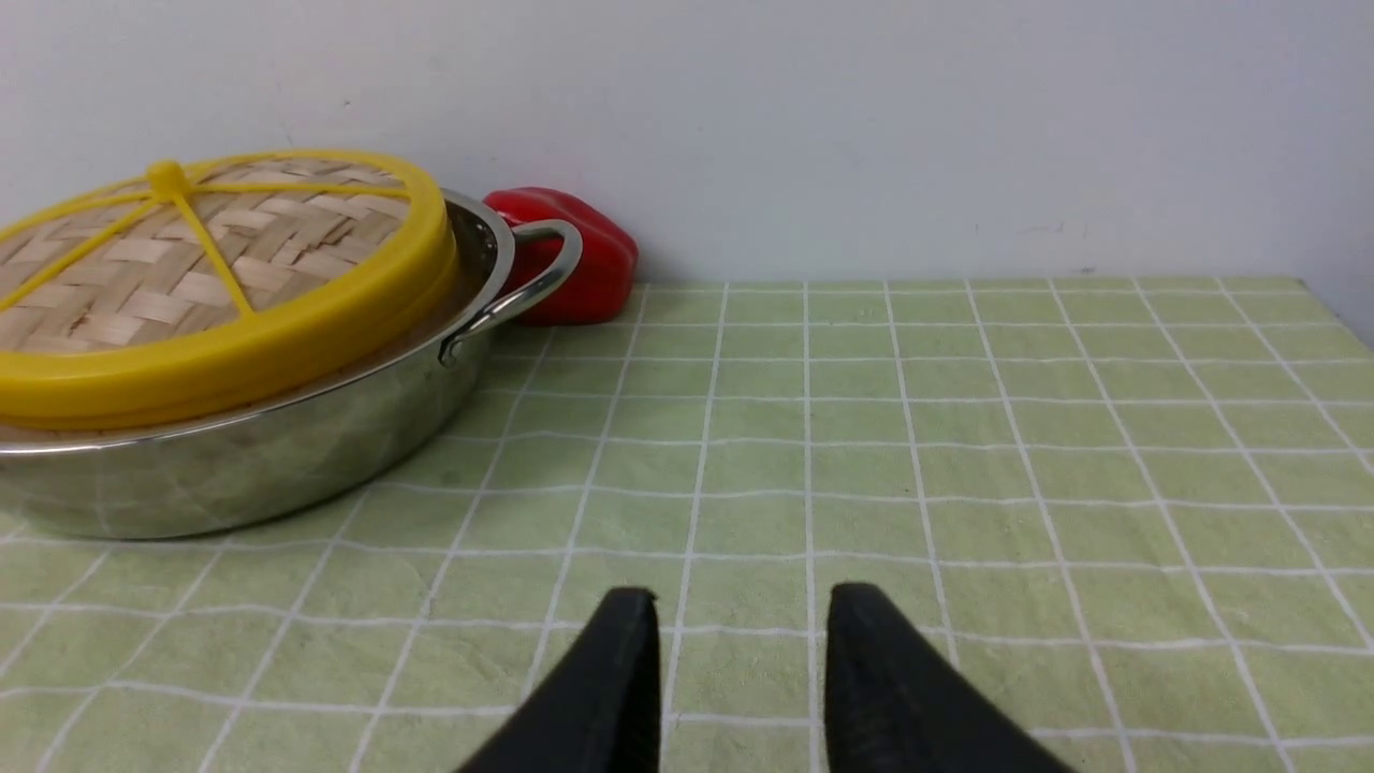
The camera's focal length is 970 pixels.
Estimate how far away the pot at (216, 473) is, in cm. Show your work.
Actual size ≈ 24.9 cm
Edge pixels: (42, 527), (580, 248)
Apparent size = √((580 - 42)² + (527 - 248)²) = 606 px
Distance from the camera = focal length · actual size / apparent size = 970 · 24.9 / 606 = 39.9 cm
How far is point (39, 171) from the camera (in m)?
0.59
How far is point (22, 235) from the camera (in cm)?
44.1
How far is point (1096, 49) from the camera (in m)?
0.51
